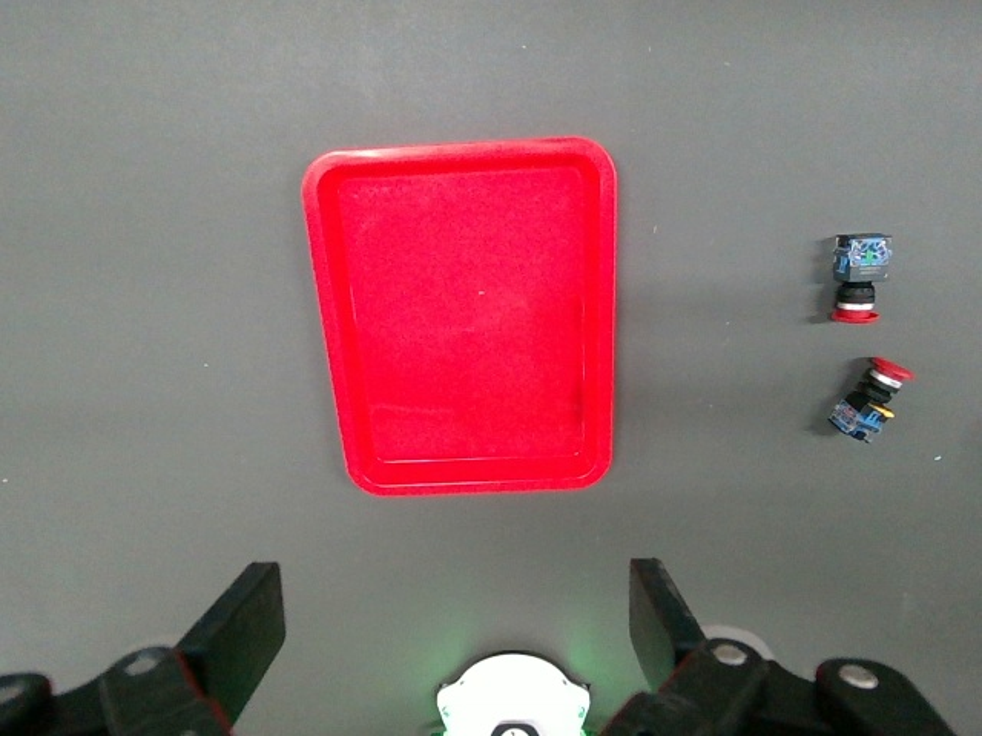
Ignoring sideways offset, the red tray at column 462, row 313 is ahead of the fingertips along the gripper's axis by 16in.
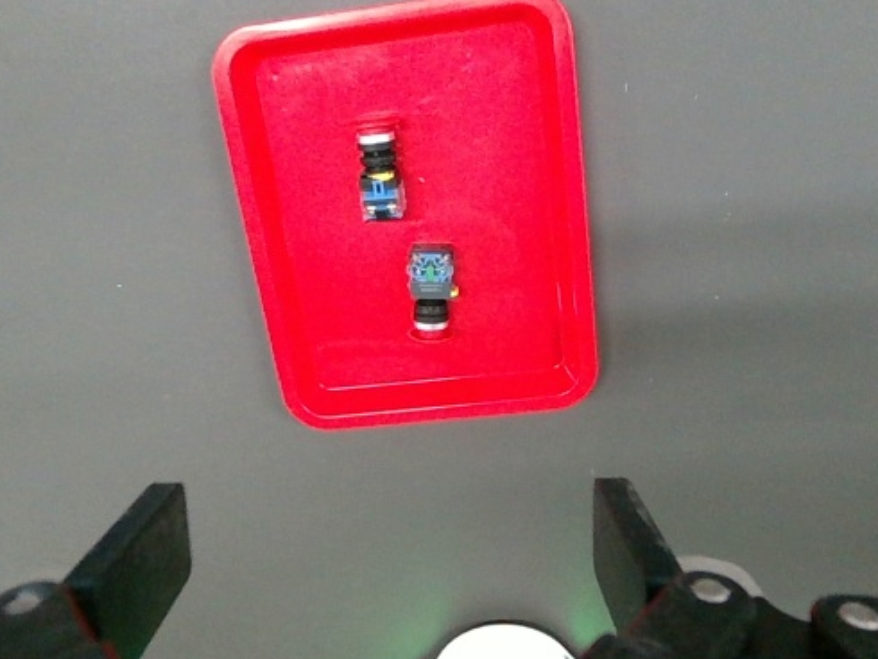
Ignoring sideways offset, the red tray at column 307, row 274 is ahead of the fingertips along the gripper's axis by 17in.
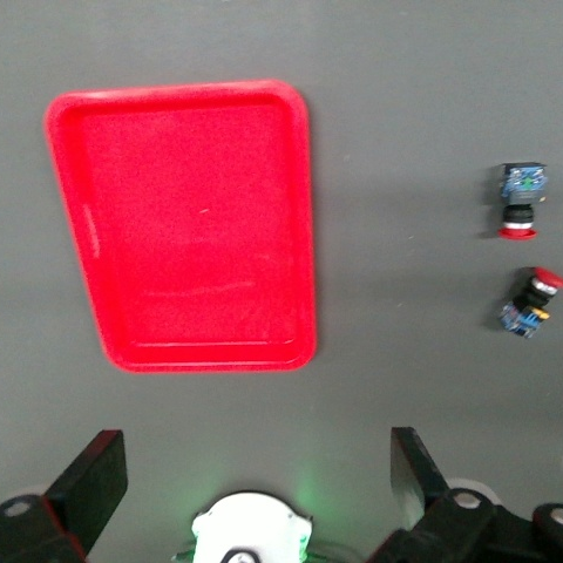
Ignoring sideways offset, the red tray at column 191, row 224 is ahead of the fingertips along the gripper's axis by 14in.
